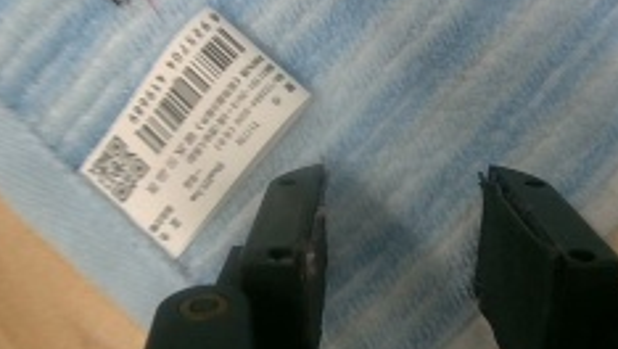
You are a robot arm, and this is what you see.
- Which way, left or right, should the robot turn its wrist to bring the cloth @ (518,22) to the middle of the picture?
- right
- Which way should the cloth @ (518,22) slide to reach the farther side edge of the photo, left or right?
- left
